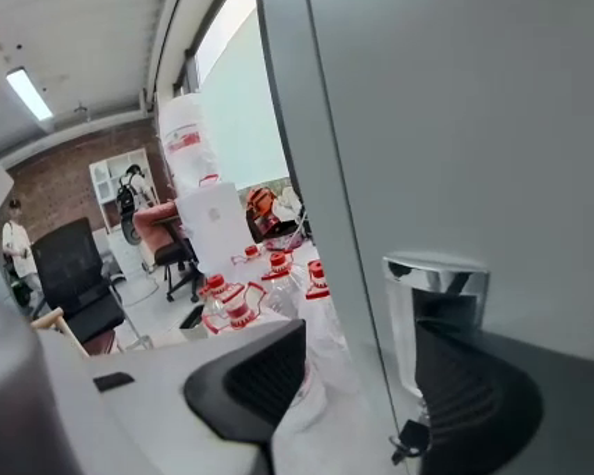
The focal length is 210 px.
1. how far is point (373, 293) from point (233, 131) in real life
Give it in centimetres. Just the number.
213.0
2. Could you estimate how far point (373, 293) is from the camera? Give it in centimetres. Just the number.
10.3
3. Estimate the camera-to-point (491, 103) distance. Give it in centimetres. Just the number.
3.1
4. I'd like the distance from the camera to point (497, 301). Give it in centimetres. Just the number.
4.8
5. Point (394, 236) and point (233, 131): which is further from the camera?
point (233, 131)
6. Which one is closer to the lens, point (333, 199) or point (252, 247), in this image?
point (333, 199)
